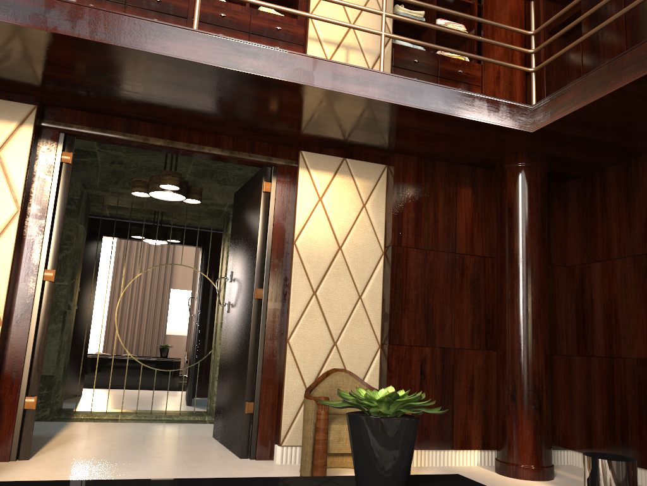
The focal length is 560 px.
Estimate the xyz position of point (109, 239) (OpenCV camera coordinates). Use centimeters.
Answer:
(-186, -3, 488)

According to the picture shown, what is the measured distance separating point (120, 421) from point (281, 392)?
73.1 inches

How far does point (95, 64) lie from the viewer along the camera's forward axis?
2.68m

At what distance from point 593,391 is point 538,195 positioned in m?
1.30

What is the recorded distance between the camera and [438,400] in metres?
3.44

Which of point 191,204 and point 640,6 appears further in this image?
point 191,204

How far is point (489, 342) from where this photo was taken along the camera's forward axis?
362 cm

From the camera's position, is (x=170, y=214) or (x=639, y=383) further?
(x=170, y=214)

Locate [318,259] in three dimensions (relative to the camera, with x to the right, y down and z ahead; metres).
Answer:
(-0.03, 0.10, 3.43)

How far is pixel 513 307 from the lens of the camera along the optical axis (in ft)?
11.0

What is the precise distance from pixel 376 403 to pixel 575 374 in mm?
3061

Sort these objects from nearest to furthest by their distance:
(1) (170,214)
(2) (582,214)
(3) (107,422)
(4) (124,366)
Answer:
(2) (582,214) < (3) (107,422) < (4) (124,366) < (1) (170,214)

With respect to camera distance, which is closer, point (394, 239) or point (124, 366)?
point (394, 239)

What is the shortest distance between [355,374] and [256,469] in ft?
2.60

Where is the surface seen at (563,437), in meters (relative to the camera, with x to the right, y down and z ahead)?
(1.58, 1.28, 3.69)

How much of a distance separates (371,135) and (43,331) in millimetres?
2152

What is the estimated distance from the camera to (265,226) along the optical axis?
3.54 metres

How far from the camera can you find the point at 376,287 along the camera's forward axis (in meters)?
3.52

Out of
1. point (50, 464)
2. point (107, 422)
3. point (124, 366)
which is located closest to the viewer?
point (50, 464)

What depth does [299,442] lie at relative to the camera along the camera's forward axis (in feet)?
10.5

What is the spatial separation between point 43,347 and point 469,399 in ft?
8.21

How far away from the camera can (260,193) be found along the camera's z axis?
360 centimetres

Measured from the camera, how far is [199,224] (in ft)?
16.9
